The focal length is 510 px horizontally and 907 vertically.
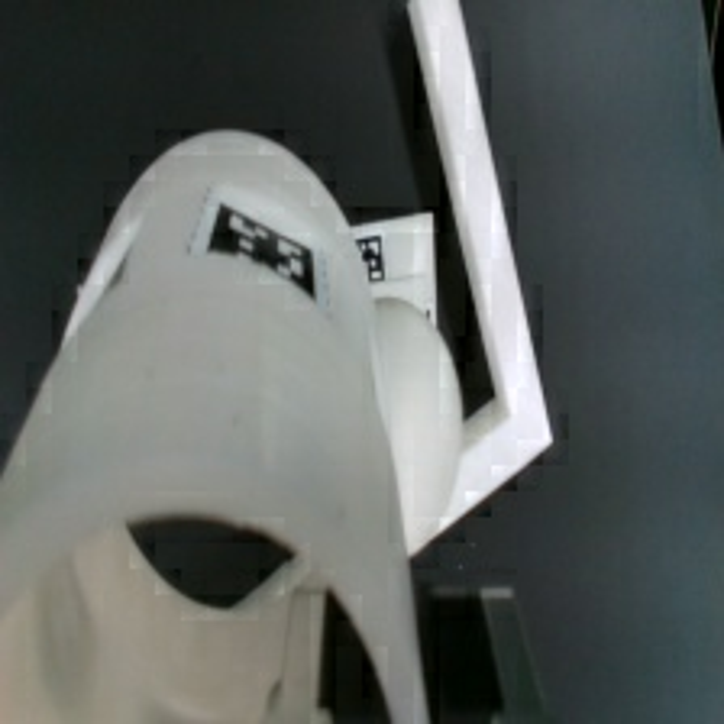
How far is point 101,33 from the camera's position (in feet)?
0.99

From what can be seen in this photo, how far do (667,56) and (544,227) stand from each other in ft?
0.32

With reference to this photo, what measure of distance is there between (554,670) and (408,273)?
0.19 metres

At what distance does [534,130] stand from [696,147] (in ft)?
0.35

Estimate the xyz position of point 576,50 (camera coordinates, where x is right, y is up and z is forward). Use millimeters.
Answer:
(131, 107, 319)

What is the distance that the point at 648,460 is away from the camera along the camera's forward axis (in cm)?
34.9

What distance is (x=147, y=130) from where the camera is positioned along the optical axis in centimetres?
30.8

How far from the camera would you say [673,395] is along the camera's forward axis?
1.133 ft

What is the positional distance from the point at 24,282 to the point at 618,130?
373mm

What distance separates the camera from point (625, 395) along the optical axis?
34.3cm

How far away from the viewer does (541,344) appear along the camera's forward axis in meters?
0.34

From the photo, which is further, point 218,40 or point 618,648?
point 618,648

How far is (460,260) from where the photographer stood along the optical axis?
1.075ft

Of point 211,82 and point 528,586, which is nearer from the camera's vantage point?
point 211,82

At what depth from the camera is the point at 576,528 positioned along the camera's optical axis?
350 mm

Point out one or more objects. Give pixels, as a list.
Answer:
- shade (227, 389)

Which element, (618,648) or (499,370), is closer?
(499,370)

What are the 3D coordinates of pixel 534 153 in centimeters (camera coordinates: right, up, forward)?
(10.6, 7.2, 32.4)
